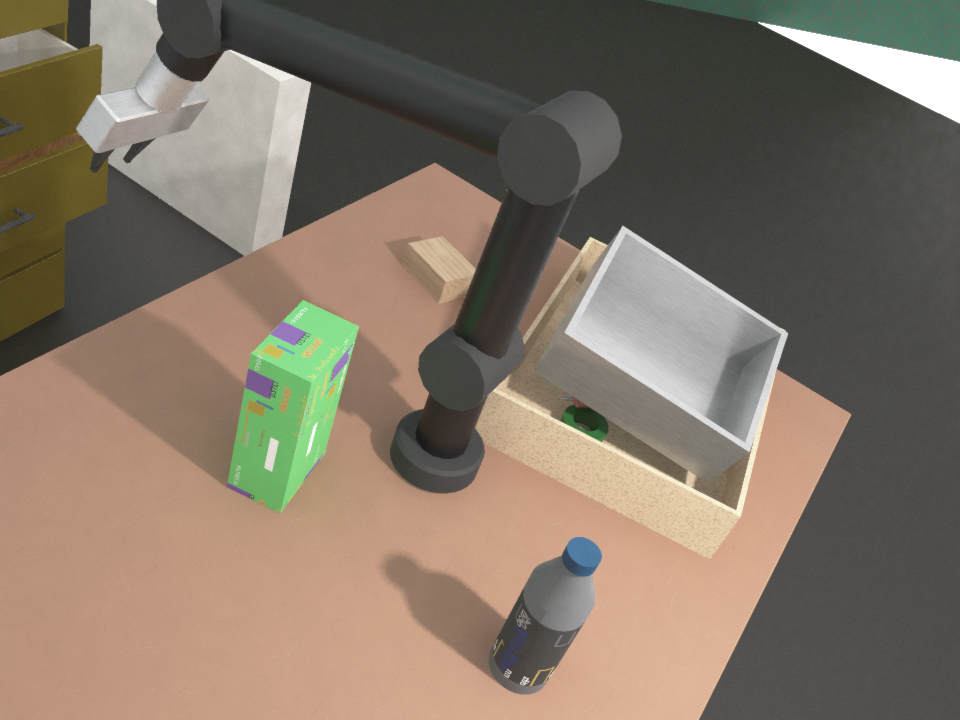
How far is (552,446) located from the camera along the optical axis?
1051 mm

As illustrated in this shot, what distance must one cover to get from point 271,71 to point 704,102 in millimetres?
2488

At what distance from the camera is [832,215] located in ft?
11.747

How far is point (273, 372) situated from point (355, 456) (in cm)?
21.4

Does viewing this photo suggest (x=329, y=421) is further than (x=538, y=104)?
Yes

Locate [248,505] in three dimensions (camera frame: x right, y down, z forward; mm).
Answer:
(-225, 142, 927)

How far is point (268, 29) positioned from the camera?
89.2 cm

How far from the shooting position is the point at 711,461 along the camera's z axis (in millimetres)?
1062

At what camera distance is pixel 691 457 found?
1071 millimetres

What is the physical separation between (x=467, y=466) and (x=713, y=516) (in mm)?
269

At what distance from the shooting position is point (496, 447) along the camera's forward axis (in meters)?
1.083

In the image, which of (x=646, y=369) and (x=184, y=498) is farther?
(x=646, y=369)

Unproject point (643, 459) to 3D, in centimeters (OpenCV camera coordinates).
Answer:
(19.6, 11.9, 114.0)

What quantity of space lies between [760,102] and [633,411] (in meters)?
3.598

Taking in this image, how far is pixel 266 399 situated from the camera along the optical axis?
84.9 cm

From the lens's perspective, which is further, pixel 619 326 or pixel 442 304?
pixel 442 304

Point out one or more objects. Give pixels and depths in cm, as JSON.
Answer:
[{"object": "block", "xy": [438, 268], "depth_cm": 125.3}, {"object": "bin", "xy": [668, 351], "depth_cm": 117.1}]

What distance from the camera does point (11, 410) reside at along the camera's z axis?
0.930m
